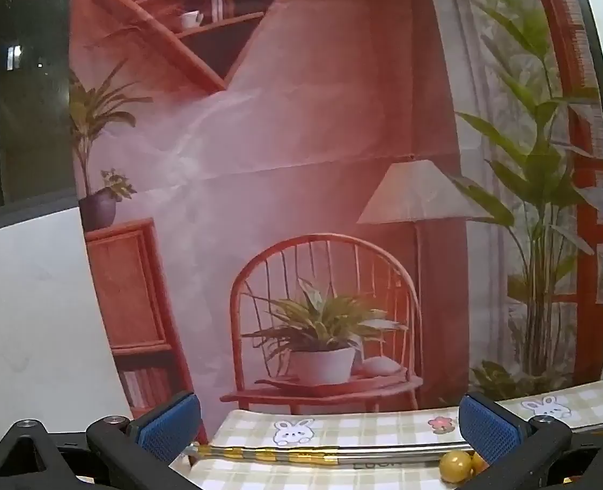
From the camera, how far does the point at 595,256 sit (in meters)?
0.71

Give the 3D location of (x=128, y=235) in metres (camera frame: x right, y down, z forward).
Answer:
(-0.385, -0.029, 0.837)

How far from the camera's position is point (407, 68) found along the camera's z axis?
72.8cm

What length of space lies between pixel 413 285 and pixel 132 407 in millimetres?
763

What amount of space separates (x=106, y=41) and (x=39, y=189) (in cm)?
67.2

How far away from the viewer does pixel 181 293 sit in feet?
2.75

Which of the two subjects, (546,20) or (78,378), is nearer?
(546,20)

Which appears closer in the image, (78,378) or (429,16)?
(429,16)

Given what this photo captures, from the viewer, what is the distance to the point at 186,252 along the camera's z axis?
82.5 centimetres

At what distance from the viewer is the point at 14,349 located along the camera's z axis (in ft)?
3.52

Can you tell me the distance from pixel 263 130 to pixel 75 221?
2.552 ft

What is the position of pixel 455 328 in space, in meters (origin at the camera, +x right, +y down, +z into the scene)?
(0.320, 0.168, 0.778)

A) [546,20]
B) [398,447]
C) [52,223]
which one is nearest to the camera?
[398,447]

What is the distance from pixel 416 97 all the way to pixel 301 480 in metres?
0.71

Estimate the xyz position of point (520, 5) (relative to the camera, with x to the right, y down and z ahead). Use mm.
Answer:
(464, -555, 674)

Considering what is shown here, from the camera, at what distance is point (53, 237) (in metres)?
1.14

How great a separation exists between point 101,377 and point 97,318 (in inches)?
8.09

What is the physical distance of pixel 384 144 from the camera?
752 mm

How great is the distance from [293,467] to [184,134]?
2.169 feet

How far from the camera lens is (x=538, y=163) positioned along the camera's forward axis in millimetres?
707

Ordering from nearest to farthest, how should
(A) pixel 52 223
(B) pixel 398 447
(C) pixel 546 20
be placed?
1. (B) pixel 398 447
2. (C) pixel 546 20
3. (A) pixel 52 223

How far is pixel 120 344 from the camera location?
0.89 m

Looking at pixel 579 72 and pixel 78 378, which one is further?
pixel 78 378
